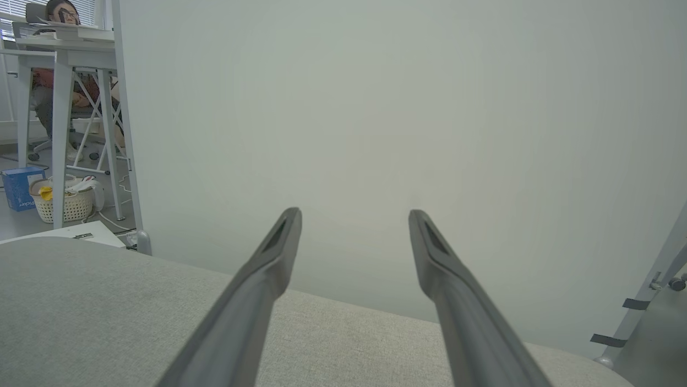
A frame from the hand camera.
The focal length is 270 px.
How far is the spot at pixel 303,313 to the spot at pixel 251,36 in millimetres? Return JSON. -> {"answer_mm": 461}
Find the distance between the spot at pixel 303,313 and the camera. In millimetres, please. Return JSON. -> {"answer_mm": 364}
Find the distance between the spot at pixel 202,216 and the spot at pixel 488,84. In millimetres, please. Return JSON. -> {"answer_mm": 593}
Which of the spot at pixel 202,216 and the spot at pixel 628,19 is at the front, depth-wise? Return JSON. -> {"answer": "spot at pixel 628,19"}
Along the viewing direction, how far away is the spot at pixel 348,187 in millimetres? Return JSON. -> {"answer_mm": 497}
